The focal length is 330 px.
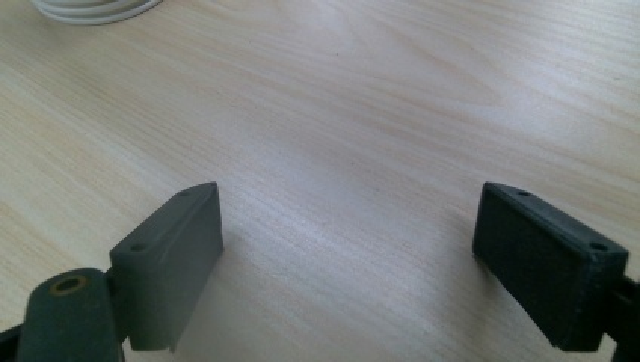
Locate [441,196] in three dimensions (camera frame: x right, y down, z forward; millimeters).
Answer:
(41, 5, 110)

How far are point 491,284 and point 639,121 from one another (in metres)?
0.095

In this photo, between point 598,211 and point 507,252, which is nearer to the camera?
point 507,252

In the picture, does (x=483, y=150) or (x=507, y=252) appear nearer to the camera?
(x=507, y=252)

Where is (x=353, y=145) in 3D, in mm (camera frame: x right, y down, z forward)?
(13, -13, 121)

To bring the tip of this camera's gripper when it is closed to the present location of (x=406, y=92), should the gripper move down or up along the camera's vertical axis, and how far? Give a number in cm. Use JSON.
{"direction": "up", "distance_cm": 4.2}

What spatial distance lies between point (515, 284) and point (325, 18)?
0.138 m

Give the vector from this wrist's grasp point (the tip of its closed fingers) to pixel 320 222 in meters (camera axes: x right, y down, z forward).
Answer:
(-0.008, 0.007, -0.006)

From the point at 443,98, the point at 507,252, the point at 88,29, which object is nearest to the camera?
the point at 507,252

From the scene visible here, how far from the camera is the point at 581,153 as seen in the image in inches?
4.69

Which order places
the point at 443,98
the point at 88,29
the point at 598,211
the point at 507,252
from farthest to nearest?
the point at 88,29 > the point at 443,98 > the point at 598,211 > the point at 507,252

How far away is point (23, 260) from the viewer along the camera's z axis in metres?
0.101

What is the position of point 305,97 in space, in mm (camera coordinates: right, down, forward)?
(-6, -34, 133)

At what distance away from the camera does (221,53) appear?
146mm

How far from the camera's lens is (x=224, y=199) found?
11.0 centimetres

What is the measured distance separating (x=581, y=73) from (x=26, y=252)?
21.8 centimetres

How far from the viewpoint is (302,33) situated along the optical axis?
5.99 inches

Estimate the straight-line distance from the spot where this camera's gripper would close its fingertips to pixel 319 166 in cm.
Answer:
1.5

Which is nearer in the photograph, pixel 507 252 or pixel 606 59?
pixel 507 252

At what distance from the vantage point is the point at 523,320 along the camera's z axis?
0.091 m

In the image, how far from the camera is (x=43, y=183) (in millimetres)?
114

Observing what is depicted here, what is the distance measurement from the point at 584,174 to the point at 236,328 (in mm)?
127

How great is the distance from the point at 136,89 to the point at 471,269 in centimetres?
14.2

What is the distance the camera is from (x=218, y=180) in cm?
11.4

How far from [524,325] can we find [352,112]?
0.292ft

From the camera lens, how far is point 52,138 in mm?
123

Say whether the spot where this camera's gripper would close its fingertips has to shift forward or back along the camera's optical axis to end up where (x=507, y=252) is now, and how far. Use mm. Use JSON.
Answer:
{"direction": "back", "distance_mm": 35}
